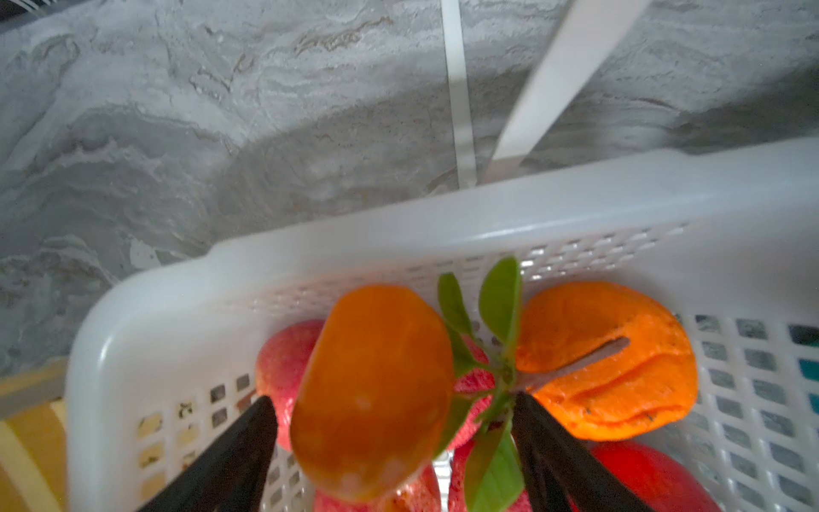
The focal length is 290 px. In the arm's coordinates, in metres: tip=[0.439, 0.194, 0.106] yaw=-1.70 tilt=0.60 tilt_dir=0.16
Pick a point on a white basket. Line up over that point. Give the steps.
White basket: pixel (399, 222)
Going straight down, the gripper lands at: (392, 412)
Gap right in the picture: about 0.005 m
Gap up in the picture: about 0.057 m
Picture right, in the arm's axes = (cos(yaw), sin(yaw)) = (cos(-1.70), sin(-1.70)) = (-0.129, -0.992)
Picture up, in the arm's axes = (-sin(yaw), cos(yaw)) = (0.992, -0.129)
Move = gap right * picture right + gap up * picture up = 0.005 * (-0.129, -0.992) + 0.057 * (0.992, -0.129) = (0.056, -0.012) m
Target = tip + move = (0.439, 0.194) + (0.056, -0.012) = (0.495, 0.182) m
Distance to move = sqrt(0.056^2 + (-0.012)^2) = 0.057 m
Lined up before the move (within 0.02 m)? 0.057 >= 0.02, so no
